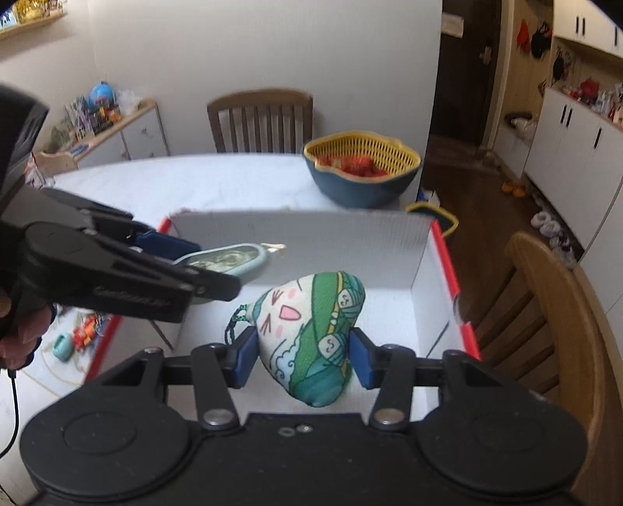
I need to know which of the teal sharpener at pixel (62, 346) and the pouch at pixel (312, 335) is farther from the camera.
A: the teal sharpener
B: the pouch
Answer: A
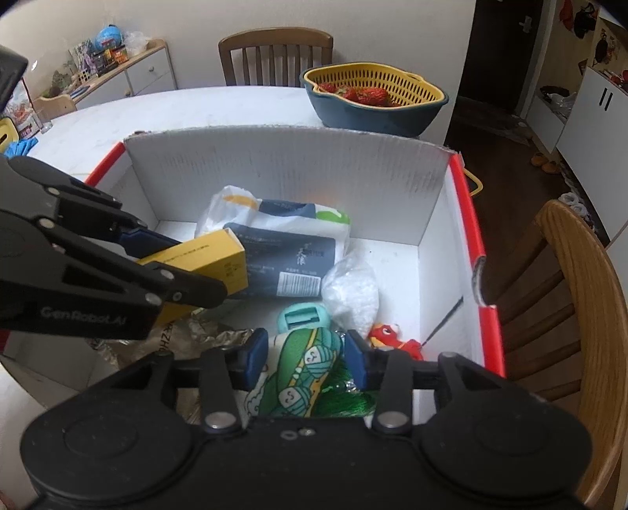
I need to know which of point (270, 253) and the green patterned pouch at pixel (306, 372) is farther from the camera.
A: the green patterned pouch at pixel (306, 372)
B: point (270, 253)
Answer: B
